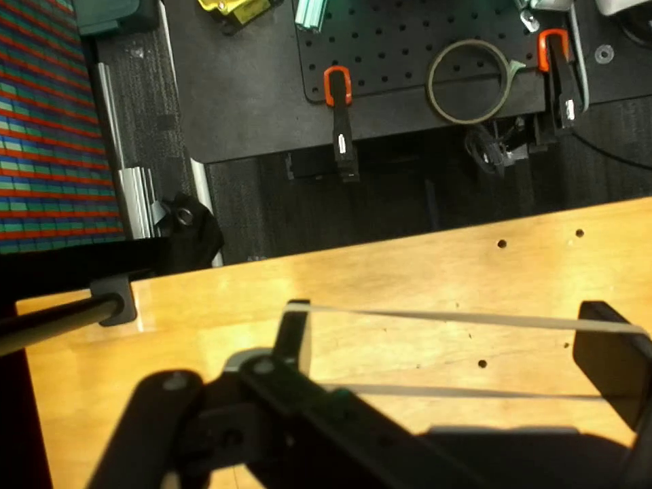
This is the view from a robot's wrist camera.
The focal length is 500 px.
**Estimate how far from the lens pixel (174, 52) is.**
About 58.7 cm

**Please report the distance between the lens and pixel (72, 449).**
About 62.1 cm

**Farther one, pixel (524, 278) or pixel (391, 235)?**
Pixel (391, 235)

